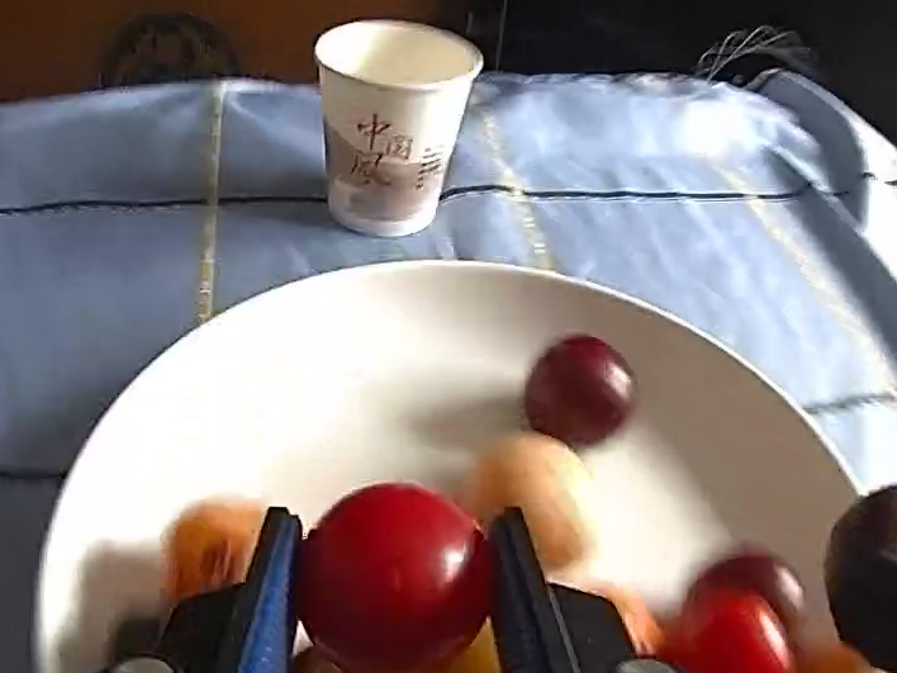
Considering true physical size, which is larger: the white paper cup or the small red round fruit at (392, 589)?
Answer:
The white paper cup
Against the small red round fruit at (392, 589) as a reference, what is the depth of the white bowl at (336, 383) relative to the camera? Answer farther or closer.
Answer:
Farther
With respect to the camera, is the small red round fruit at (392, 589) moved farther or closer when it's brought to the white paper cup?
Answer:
Farther
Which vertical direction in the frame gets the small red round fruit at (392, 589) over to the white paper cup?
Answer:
Up
